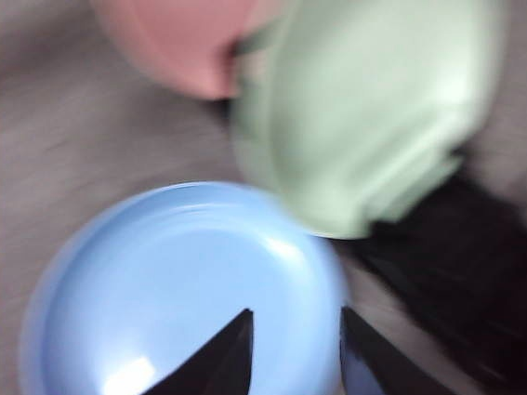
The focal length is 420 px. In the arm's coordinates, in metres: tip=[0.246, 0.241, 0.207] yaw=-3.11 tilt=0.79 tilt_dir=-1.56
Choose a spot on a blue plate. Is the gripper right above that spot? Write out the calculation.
Blue plate: at (164, 267)
Going straight down, the gripper lands at: (289, 372)
Offset right in the image ≈ -0.090 m
Offset up in the image ≈ 0.069 m
Image right, in the arm's axes = (cos(yaw), sin(yaw)) = (cos(-3.11), sin(-3.11)) = (-1.000, -0.032)
Image up, in the arm's axes = (-sin(yaw), cos(yaw)) = (0.032, -1.000)
Move = offset right × image right + offset up × image up = -0.090 × (-1.000, -0.032) + 0.069 × (0.032, -1.000) = (0.092, -0.066) m
Goal = tip + move = (0.246, 0.241) + (0.092, -0.066) = (0.338, 0.175) m
Length of the move = √(0.092² + (-0.066)²) = 0.113 m
Lined up (within 0.02 m)? 0.113 ≥ 0.02, so no
